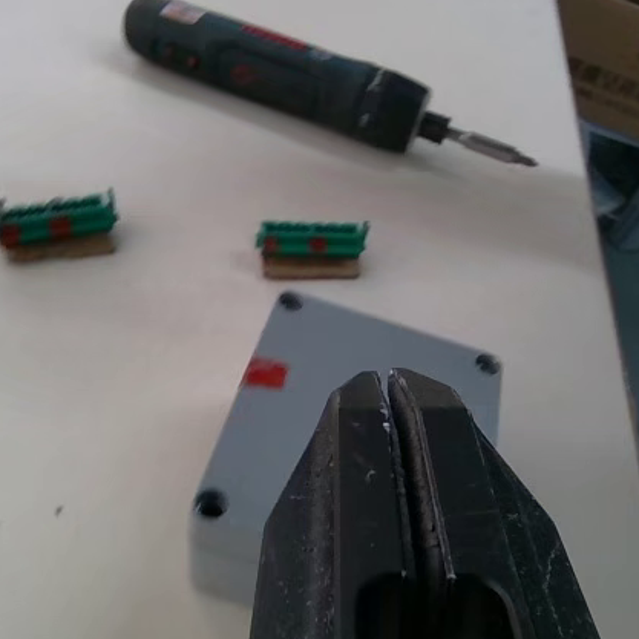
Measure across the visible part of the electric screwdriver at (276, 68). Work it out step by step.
True size ≈ 23.4 cm
Opposite edges: (126, 12), (535, 165)
Size in the image = √((535 - 126)² + (165 - 12)²) = 437 px
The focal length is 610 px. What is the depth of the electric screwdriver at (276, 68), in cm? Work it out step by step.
Depth = focal length · true size / size in the image = 610 · 23.4 / 437 = 32.7 cm
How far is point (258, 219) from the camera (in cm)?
28.2
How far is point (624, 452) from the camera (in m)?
0.245
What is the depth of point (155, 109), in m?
0.318
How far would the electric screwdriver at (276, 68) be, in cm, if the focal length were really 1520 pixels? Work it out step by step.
Depth = focal length · true size / size in the image = 1520 · 23.4 / 437 = 81.4 cm
